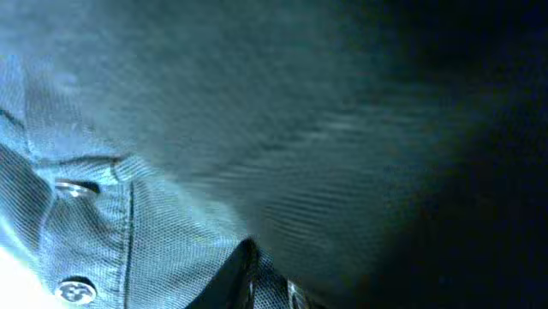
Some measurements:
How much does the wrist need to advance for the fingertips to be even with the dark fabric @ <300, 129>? Approx. 1.1 cm.
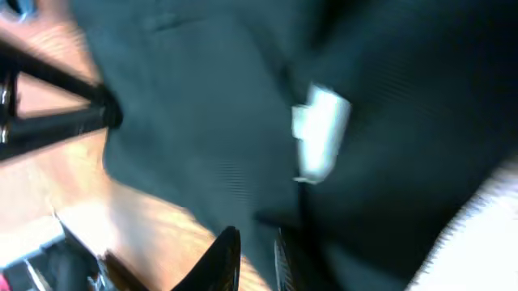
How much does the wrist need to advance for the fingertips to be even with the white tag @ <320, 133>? Approx. 3.8 cm.
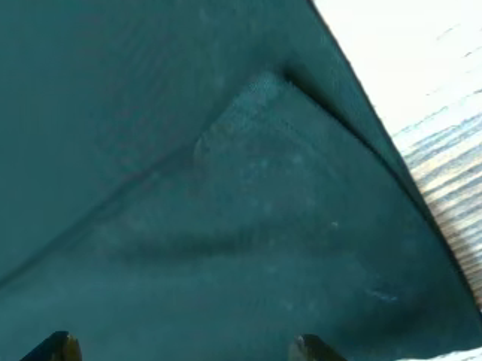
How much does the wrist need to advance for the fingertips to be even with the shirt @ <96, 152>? Approx. 16.8 cm.
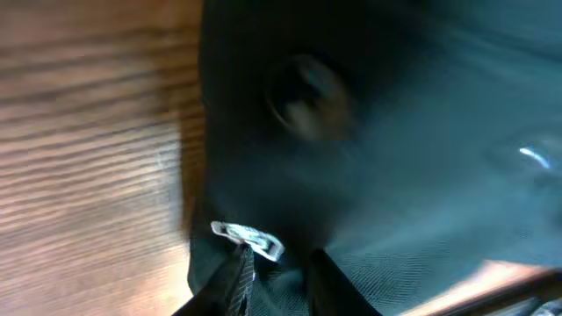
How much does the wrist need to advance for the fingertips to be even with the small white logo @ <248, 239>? Approx. 1.4 cm.
